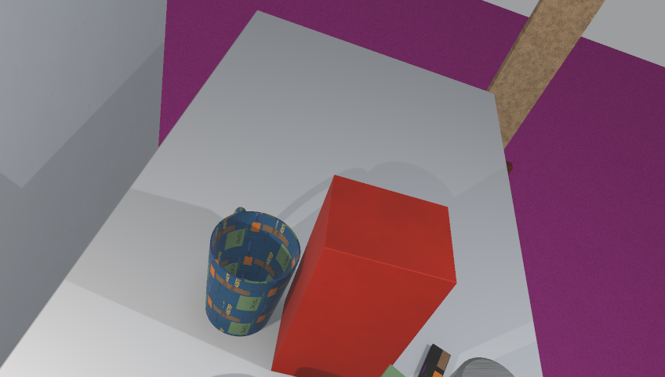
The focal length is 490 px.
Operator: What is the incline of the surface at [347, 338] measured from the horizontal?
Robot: ~90 degrees
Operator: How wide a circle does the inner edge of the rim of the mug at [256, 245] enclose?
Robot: ~9 cm
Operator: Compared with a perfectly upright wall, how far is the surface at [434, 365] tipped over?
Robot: ~90 degrees
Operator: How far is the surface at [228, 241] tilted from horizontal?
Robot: ~86 degrees
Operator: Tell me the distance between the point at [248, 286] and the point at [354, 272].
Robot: ~12 cm
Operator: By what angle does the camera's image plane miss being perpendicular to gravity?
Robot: ~49 degrees
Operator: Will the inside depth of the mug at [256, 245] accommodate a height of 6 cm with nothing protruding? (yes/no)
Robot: Yes
